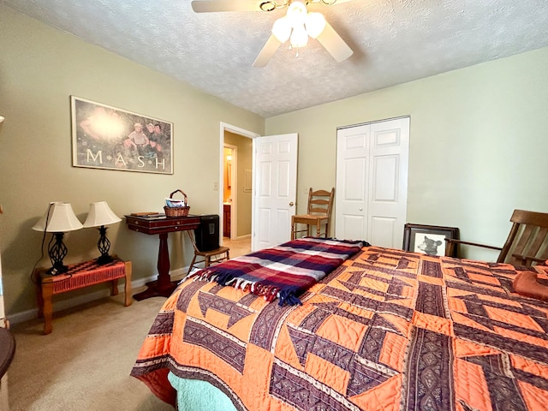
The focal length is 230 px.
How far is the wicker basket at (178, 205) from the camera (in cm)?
250.0
